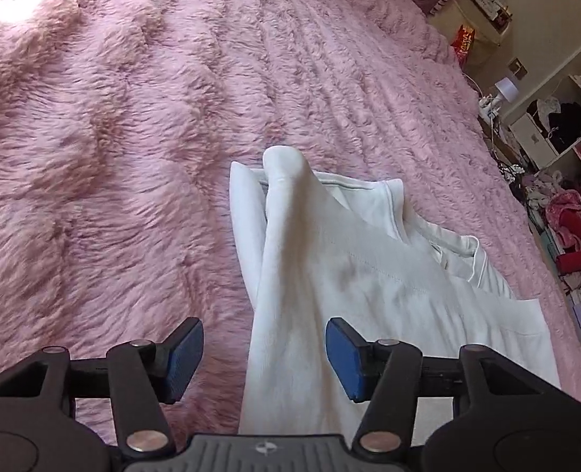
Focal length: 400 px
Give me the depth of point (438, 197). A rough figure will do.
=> 51 centimeters
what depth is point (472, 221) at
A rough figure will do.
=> 54 centimeters
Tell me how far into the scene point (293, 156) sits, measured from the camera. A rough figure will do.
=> 26 centimeters
